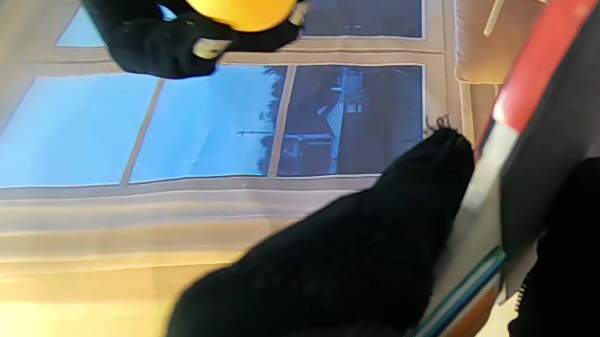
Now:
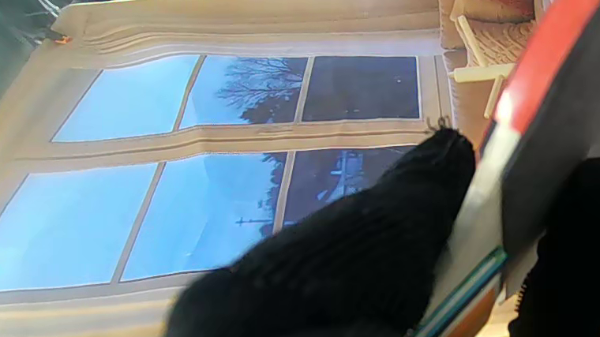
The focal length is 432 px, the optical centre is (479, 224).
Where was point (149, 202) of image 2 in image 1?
[153, 110]
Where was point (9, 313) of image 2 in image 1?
[26, 208]
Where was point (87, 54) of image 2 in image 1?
out of view
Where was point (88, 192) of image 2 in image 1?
[93, 97]
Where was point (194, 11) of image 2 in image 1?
out of view
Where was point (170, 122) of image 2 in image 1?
hidden
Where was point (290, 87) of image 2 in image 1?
out of view
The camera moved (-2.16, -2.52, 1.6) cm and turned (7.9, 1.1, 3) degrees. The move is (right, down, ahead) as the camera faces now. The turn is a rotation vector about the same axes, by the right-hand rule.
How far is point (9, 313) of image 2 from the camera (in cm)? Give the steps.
In image 1: (26, 208)
Lens distortion: too large to triangulate
Depth ≈ 53.4 cm
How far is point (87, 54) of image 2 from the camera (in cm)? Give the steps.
In image 1: out of view, so can't triangulate
Depth ≈ 87.4 cm
